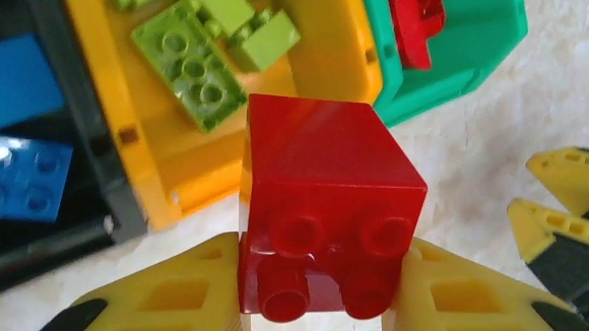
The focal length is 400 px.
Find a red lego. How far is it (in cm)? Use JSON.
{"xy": [333, 193], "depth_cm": 7.1}
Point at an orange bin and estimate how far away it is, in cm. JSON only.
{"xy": [182, 170], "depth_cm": 20.5}
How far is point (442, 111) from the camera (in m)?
0.331
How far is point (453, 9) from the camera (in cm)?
28.6
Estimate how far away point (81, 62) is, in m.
0.137
